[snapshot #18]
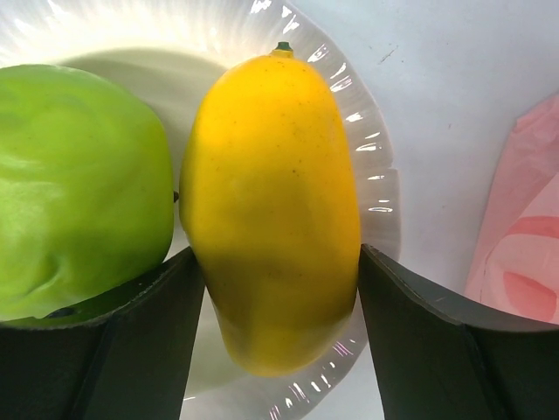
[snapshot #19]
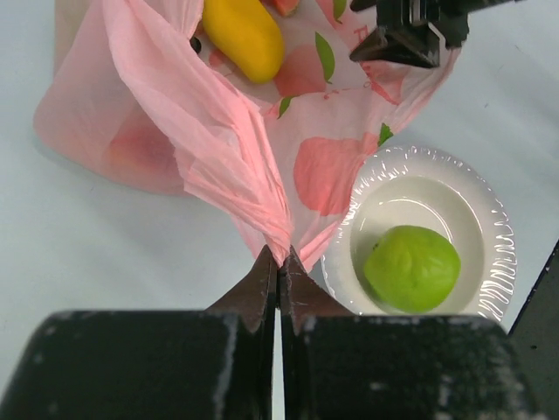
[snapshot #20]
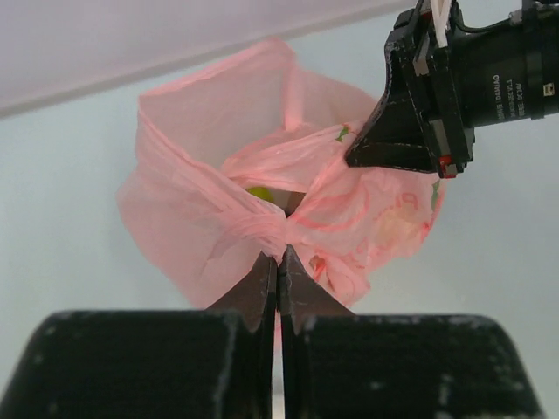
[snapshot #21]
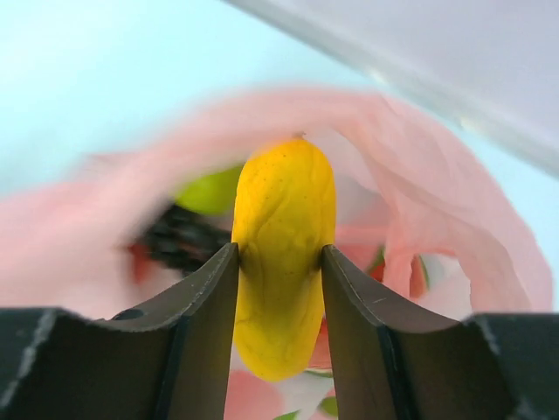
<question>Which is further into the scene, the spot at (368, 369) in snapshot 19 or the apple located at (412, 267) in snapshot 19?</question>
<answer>The apple located at (412, 267) in snapshot 19.</answer>
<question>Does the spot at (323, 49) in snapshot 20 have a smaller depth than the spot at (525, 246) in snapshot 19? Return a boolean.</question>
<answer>False</answer>
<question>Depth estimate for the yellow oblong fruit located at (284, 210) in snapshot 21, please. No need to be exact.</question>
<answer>0.13 meters.</answer>
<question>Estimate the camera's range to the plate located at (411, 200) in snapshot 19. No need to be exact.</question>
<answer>0.36 meters.</answer>
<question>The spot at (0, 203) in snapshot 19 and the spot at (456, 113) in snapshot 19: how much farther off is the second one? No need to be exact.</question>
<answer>0.10 meters.</answer>
